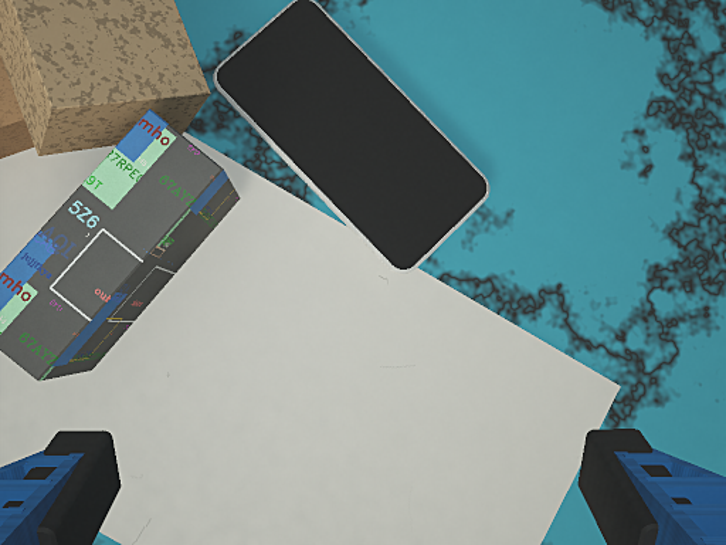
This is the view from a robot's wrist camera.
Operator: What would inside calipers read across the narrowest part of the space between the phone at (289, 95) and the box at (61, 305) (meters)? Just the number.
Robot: 0.031
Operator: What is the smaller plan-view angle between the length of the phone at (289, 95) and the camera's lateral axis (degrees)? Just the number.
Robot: 46
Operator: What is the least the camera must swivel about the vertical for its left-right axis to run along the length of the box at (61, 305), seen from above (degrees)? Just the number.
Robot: 51
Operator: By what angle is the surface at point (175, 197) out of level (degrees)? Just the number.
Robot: 0
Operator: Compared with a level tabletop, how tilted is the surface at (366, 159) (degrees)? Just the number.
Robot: 0
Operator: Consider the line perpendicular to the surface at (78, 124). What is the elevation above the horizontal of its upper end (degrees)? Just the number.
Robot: 0
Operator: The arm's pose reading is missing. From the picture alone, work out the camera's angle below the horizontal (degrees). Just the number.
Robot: 83
